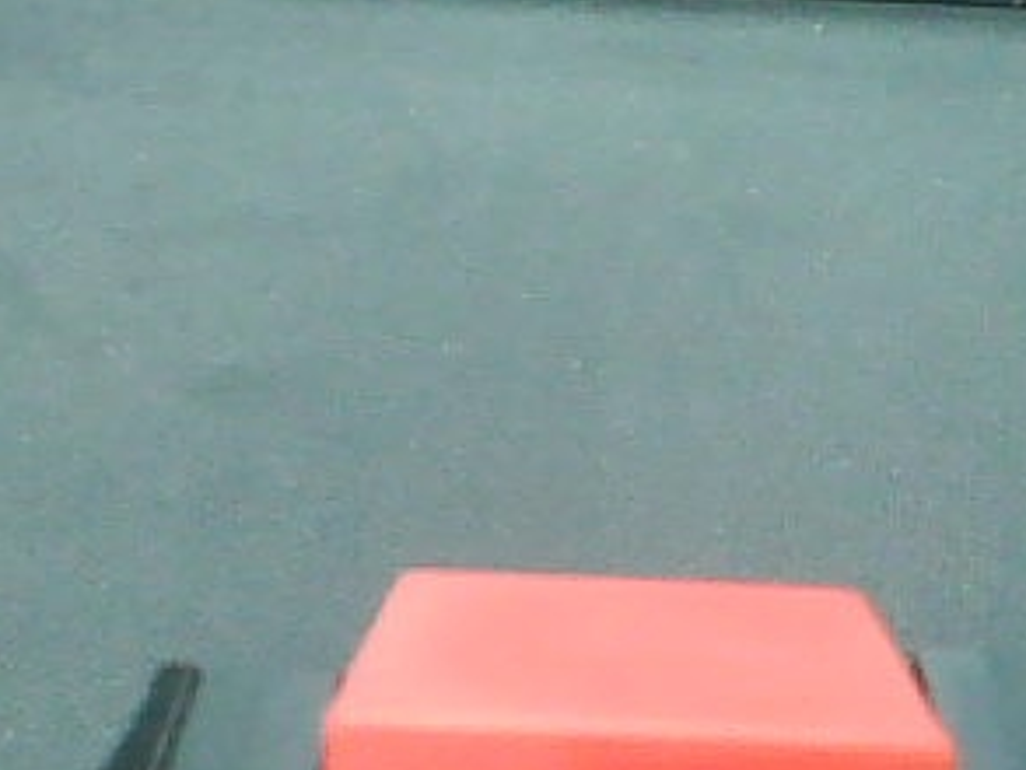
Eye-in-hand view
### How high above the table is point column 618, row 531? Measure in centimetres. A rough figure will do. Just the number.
0

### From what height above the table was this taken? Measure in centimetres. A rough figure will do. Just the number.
35

